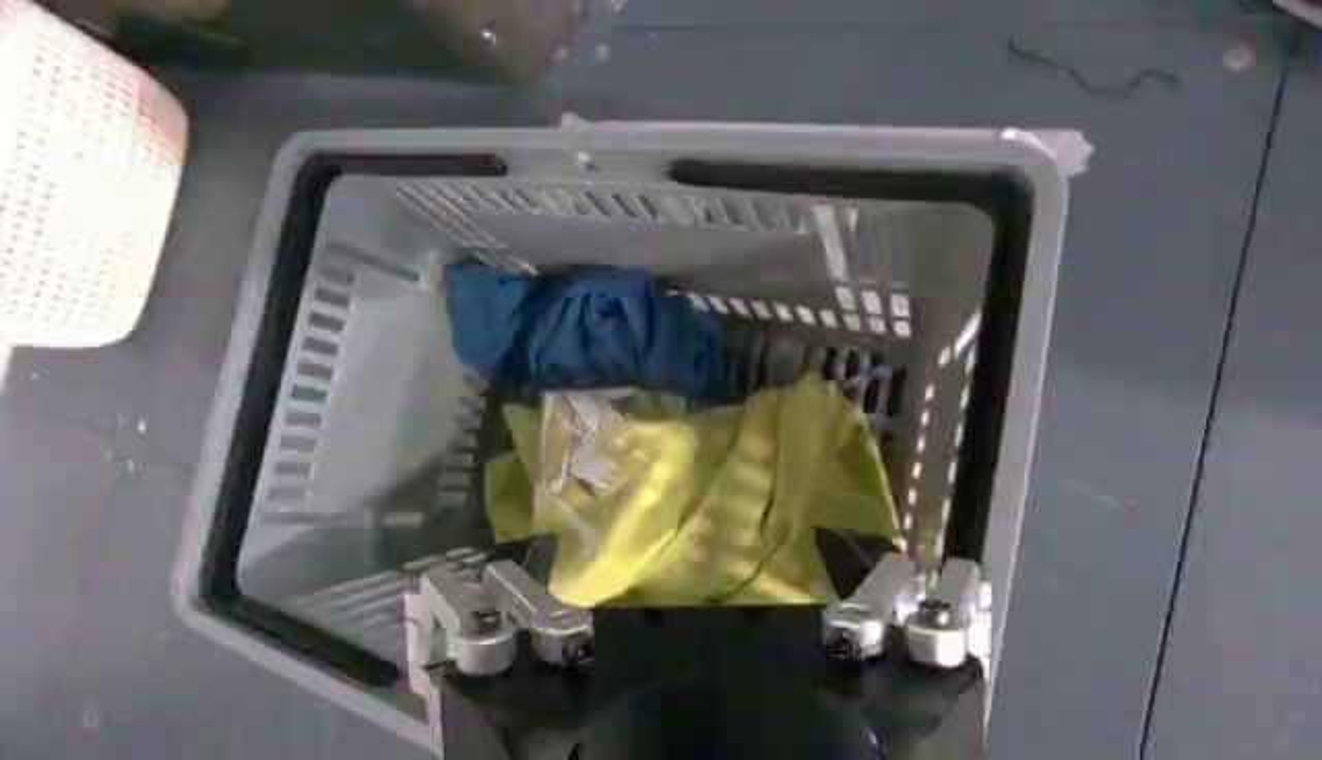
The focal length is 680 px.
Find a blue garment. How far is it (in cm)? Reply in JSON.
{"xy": [587, 331], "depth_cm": 47.4}
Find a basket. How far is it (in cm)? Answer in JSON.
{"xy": [622, 151], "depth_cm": 32.6}
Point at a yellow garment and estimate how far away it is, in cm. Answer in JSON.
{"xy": [703, 496], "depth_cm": 44.4}
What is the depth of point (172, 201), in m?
0.807
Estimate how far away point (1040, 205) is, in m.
0.268
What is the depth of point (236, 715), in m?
0.694
